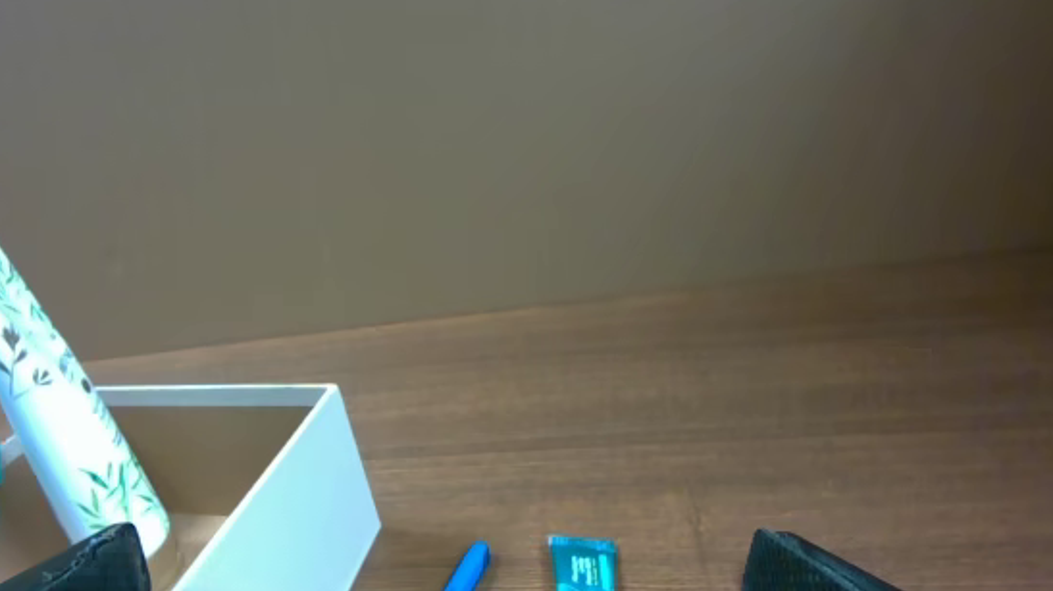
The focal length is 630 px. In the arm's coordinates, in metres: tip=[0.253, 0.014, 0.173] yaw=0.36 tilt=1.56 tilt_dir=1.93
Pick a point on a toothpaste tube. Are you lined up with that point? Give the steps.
Toothpaste tube: at (586, 557)
Where the gripper would land if it went straight down: below the picture
Offset right in the picture ≈ 0.033 m
Offset up in the picture ≈ 0.166 m
Picture right, in the arm's axes = (cos(yaw), sin(yaw)) = (cos(0.36), sin(0.36)) = (0.936, 0.352)
Picture up, in the arm's axes = (-sin(yaw), cos(yaw)) = (-0.352, 0.936)
Move = offset right × picture right + offset up × picture up = 0.033 × (0.936, 0.352) + 0.166 × (-0.352, 0.936) = (-0.028, 0.167) m
Goal = tip + move = (0.253, 0.014) + (-0.028, 0.167) = (0.225, 0.181) m
Length of the move = √((-0.028)² + 0.167²) = 0.169 m
Lined up (within 0.02 m)? 0.169 ≥ 0.02, so no
